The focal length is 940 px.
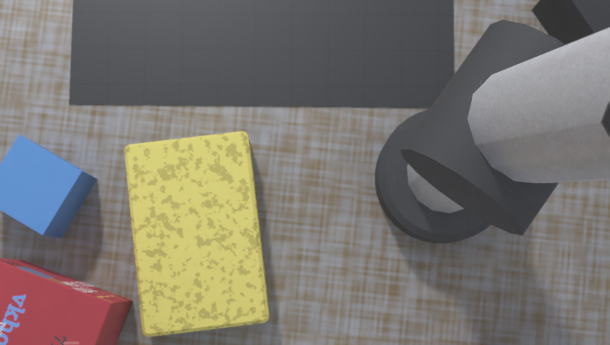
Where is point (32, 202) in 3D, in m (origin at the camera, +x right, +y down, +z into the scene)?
(-0.157, 0.017, 0.545)

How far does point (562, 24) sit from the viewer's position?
0.57m

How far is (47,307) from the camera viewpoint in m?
0.52

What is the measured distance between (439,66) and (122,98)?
20.1 centimetres

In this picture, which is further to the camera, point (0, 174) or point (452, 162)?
point (0, 174)

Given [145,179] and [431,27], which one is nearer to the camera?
[145,179]

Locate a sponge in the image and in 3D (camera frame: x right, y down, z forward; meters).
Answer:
[196,233], at (-0.064, 0.036, 0.557)

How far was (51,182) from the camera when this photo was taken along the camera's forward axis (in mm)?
546

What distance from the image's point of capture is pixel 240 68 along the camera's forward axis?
1.959 ft

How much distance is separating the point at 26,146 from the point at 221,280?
0.14 metres

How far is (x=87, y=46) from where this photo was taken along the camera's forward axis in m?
0.60

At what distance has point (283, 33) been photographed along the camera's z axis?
23.61 inches

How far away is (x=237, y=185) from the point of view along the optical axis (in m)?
0.56

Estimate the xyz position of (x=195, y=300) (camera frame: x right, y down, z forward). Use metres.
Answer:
(-0.064, 0.075, 0.553)

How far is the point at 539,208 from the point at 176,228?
0.25 metres

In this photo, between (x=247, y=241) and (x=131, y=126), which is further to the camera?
(x=131, y=126)

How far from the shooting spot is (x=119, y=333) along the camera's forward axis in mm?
573

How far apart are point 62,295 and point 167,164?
9.9 cm
